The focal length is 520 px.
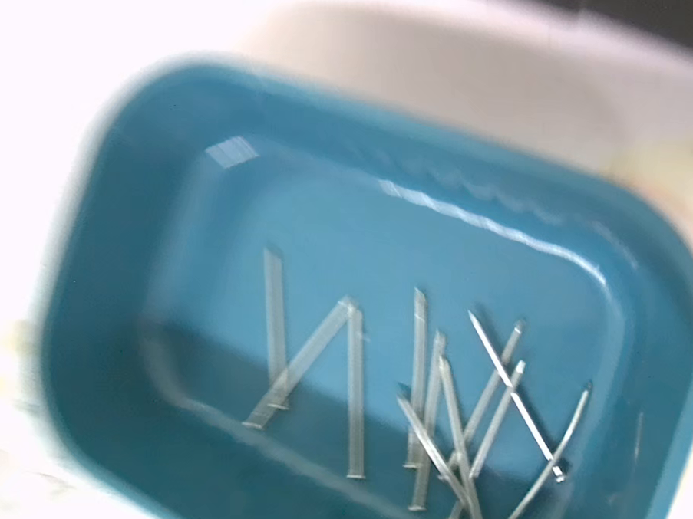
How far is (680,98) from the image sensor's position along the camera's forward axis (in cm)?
21.3

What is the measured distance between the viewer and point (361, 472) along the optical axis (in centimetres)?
24.0

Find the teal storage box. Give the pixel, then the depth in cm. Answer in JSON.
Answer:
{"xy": [99, 320], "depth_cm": 24.9}

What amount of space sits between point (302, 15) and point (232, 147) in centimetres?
7.4

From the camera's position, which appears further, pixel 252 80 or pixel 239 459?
pixel 239 459

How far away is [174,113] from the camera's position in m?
0.236

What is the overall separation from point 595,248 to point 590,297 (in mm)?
21

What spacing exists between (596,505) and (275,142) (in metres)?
0.206

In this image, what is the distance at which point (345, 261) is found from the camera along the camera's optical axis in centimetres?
25.2

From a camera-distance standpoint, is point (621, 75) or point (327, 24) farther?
point (327, 24)

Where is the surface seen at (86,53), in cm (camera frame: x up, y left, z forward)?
(11.1, 15.0, 31.6)

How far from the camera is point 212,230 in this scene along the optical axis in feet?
0.902

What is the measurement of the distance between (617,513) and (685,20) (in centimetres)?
16.7

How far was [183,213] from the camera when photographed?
27.2 centimetres

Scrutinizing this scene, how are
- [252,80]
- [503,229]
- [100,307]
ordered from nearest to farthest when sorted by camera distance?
[252,80], [503,229], [100,307]

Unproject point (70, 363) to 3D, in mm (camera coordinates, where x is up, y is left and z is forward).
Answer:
(-43, 120, 235)

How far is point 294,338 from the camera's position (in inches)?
10.15

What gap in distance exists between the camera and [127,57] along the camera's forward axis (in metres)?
0.306
